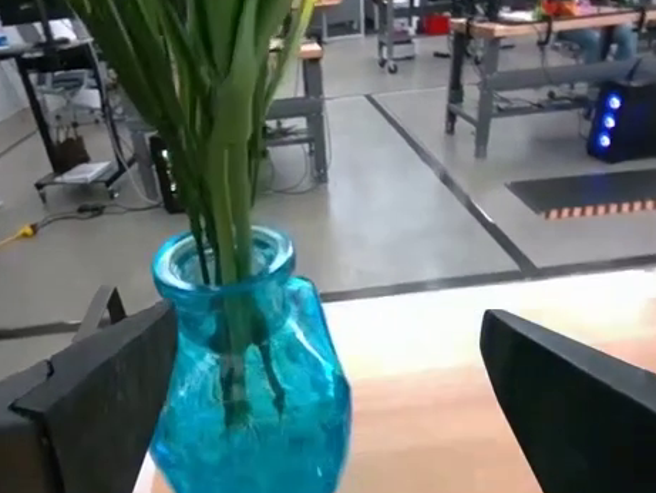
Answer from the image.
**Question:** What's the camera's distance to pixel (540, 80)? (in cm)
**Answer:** 305.8 cm

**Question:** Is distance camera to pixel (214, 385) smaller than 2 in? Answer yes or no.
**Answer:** no

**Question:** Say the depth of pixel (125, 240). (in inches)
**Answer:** 99.6 in

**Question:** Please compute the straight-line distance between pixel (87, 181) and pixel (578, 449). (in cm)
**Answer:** 335.0 cm

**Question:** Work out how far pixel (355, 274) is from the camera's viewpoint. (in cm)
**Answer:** 211.6 cm

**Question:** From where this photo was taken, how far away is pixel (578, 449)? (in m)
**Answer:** 0.078 m

